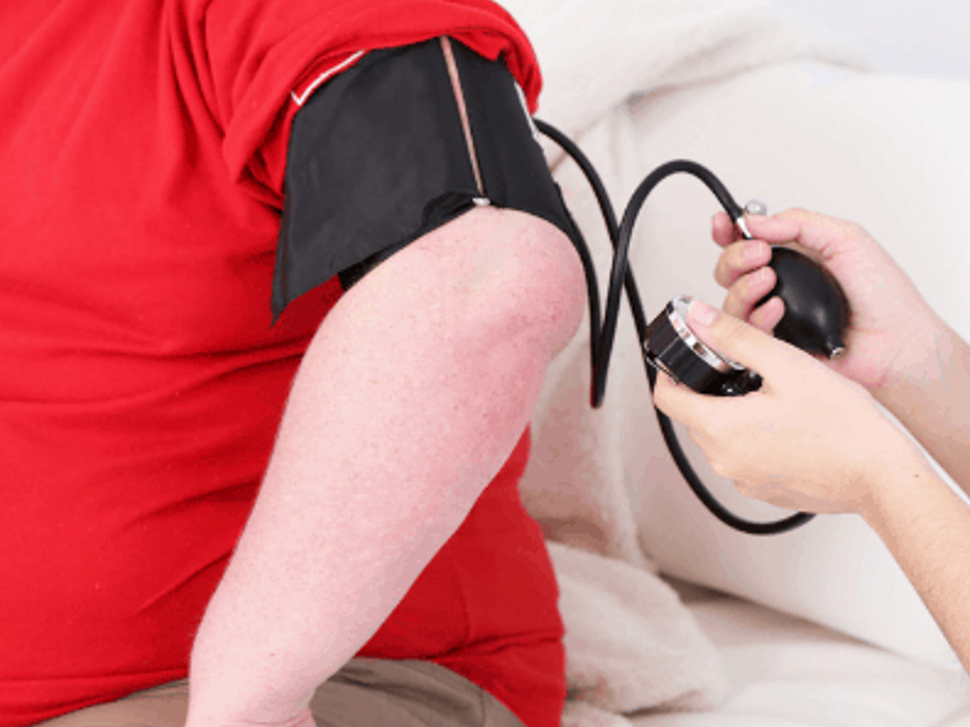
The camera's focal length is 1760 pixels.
<question>What's the depth to the blood pressure cuff?</question>
<answer>The blood pressure cuff sits about 98.3 cm away.</answer>
